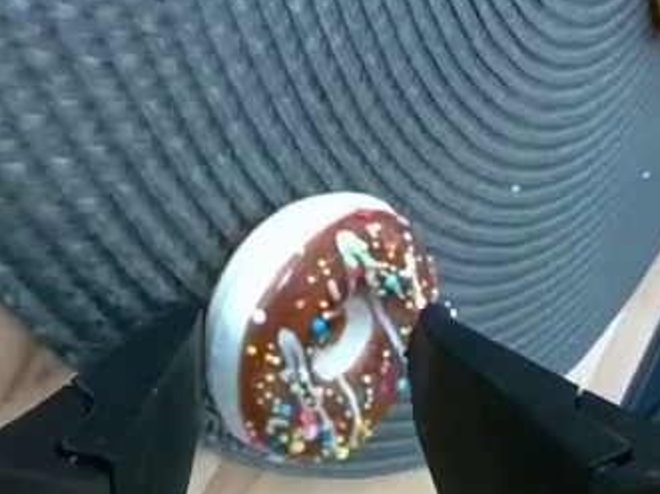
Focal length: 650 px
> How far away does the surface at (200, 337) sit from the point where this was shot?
approx. 10.2 cm
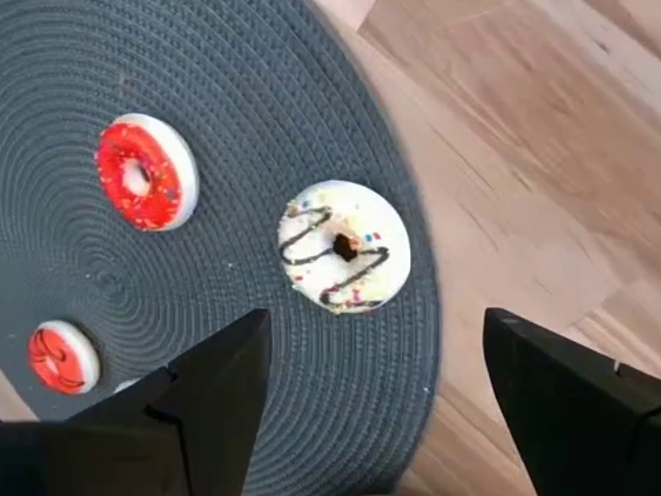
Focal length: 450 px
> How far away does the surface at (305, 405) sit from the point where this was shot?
approx. 21.5 cm
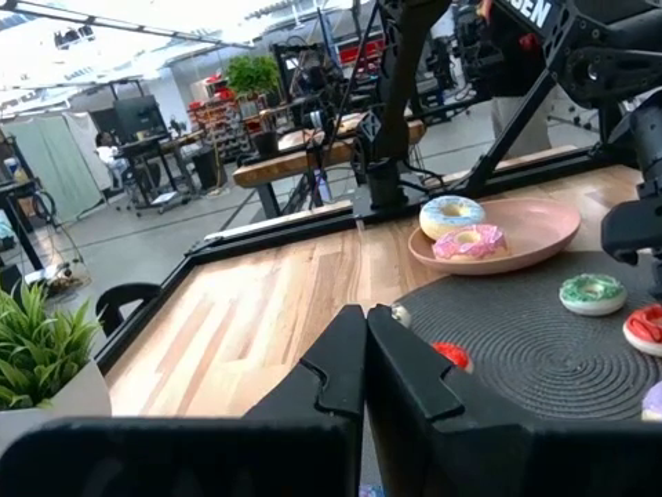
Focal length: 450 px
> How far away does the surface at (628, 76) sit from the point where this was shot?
approx. 29.8 cm
